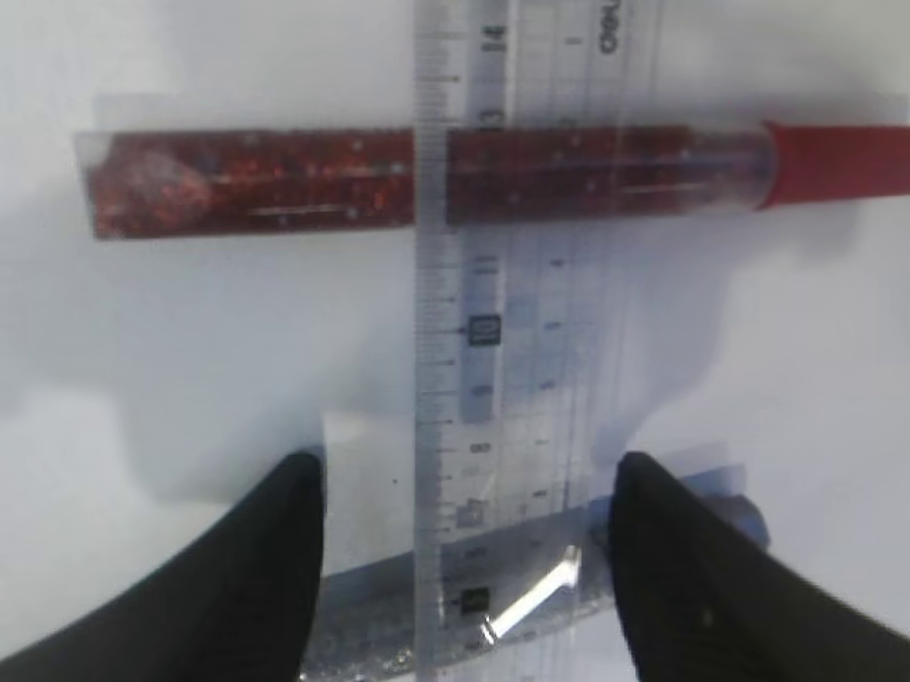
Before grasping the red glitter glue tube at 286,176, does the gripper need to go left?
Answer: Yes
